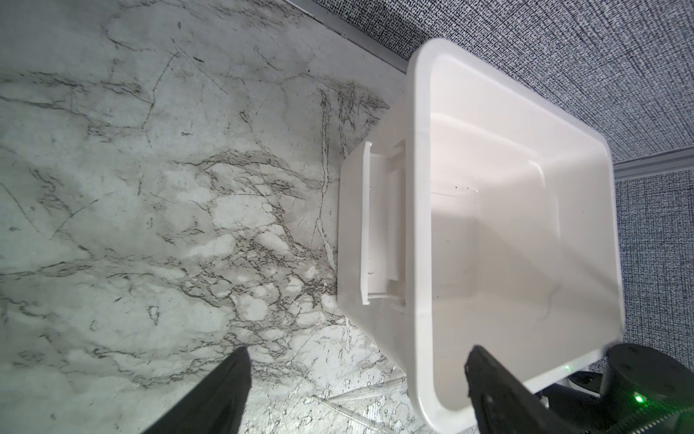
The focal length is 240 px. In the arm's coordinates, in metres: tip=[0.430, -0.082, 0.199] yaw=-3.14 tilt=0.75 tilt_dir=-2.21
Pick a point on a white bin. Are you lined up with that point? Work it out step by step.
White bin: pixel (478, 255)
Where the gripper would land if lowered straight down: (267, 292)
Error right in the image ≈ 0.337 m
Error up in the image ≈ 0.034 m
Image right, in the arm's axes = (cos(yaw), sin(yaw)) = (cos(-3.14), sin(-3.14)) = (-1.000, -0.002)
Image up, in the arm's axes = (-sin(yaw), cos(yaw)) = (0.002, -1.000)
Move = error right × image right + error up × image up = 0.337 × (-1.000, -0.002) + 0.034 × (0.002, -1.000) = (-0.337, -0.035) m
Goal = tip + move = (0.430, -0.082) + (-0.337, -0.035) = (0.093, -0.117) m
Distance to move = √((-0.337)² + (-0.035)²) = 0.339 m
Lined up (within 0.02 m)? 0.339 ≥ 0.02, so no
